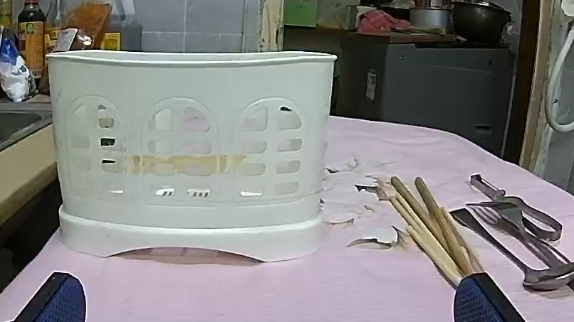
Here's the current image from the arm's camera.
At its longest, the white slotted plastic utensil caddy measures roughly 18cm.
To grasp the white slotted plastic utensil caddy, the gripper must open about 12cm.
